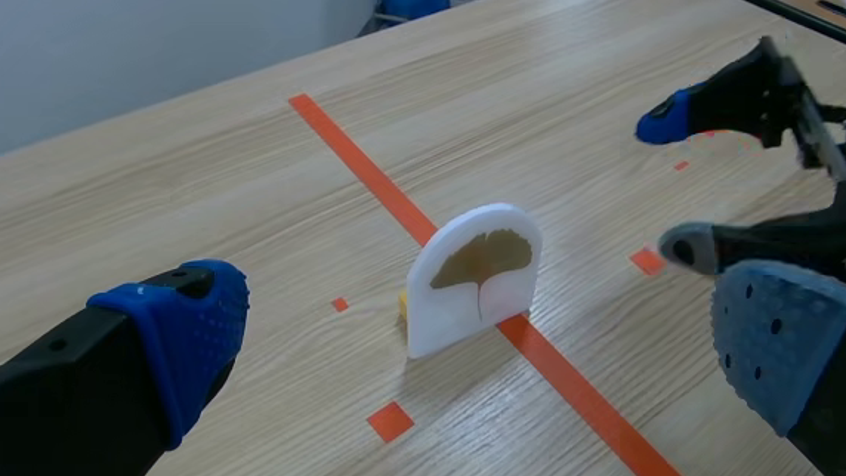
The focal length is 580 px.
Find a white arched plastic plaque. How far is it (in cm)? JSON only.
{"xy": [451, 314], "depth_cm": 34.4}
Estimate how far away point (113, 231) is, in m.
0.42
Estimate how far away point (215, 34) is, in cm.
126.6
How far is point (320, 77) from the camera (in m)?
0.56
